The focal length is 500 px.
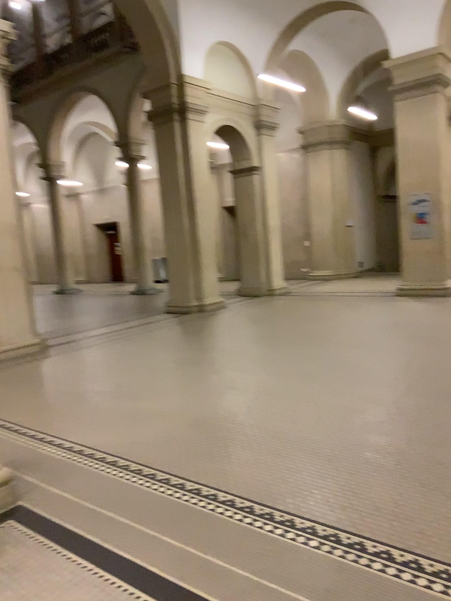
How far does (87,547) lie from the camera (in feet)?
7.95

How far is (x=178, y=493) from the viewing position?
2.88m

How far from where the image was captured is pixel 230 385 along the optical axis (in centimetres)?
489

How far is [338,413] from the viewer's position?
155 inches

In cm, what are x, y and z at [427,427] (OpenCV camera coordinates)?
(143, 94, 352)

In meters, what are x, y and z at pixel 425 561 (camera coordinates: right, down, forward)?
(0.85, 1.14, 2.13)

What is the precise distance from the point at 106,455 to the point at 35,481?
1.59 feet

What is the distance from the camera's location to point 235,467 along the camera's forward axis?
3150 mm

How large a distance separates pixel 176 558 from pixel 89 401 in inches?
103

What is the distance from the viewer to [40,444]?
3.81 metres

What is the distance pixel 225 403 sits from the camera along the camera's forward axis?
438cm

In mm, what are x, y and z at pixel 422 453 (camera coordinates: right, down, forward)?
(1247, 1001, 3139)

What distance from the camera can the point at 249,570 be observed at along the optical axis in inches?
85.3

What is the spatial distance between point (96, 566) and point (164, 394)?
2.48 metres

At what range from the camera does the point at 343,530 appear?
2383 millimetres

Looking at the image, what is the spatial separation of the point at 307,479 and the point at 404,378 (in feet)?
6.91
